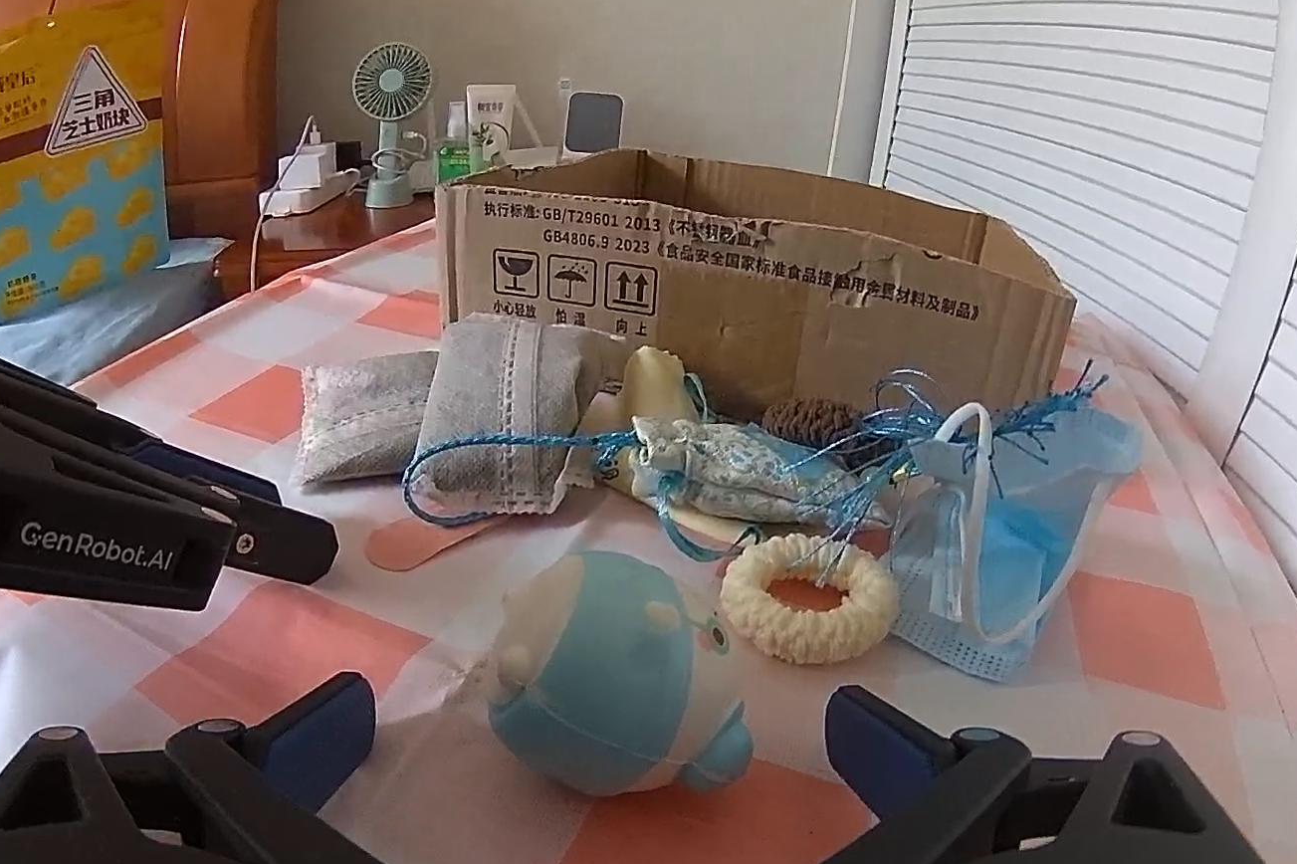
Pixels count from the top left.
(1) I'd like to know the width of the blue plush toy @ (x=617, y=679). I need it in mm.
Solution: 42 millimeters.
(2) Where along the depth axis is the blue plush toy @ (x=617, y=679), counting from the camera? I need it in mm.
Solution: 121 millimeters.
